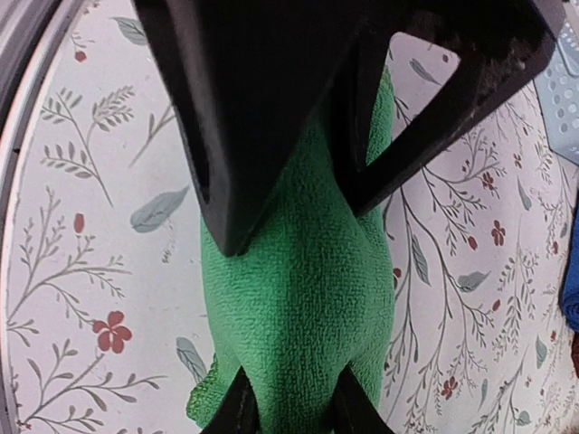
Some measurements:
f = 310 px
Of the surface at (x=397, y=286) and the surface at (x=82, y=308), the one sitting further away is the surface at (x=397, y=286).
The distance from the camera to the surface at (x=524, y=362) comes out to 17.1 cm.
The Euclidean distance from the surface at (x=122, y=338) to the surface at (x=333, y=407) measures 9.4 cm.
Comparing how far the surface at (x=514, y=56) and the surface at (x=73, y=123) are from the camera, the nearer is the surface at (x=514, y=56).
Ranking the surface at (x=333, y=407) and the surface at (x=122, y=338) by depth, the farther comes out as the surface at (x=122, y=338).
